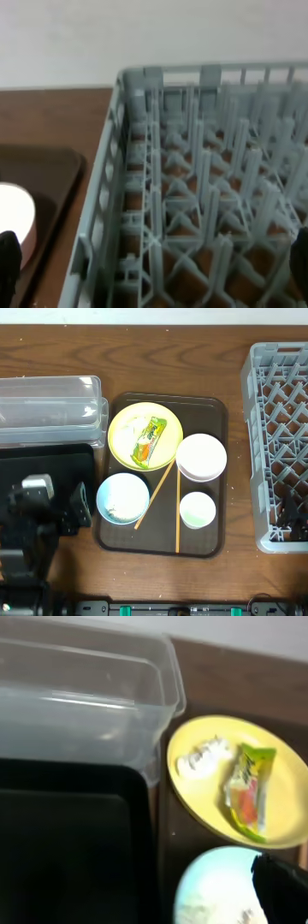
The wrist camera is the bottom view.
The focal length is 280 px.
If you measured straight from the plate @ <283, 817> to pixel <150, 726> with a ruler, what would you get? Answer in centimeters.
roughly 19.4 cm
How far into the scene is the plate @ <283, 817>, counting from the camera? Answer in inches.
roughly 13.1 in
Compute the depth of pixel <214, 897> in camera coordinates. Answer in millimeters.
roughly 254 mm
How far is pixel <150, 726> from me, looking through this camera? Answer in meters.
roughly 0.253 m
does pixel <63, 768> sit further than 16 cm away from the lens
yes
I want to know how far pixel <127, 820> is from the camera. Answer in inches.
roughly 11.0 in
